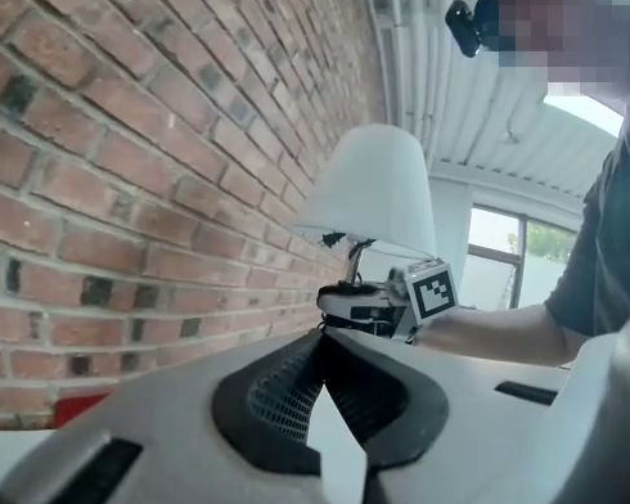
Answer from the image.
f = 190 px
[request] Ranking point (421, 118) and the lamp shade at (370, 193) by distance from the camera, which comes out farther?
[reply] point (421, 118)
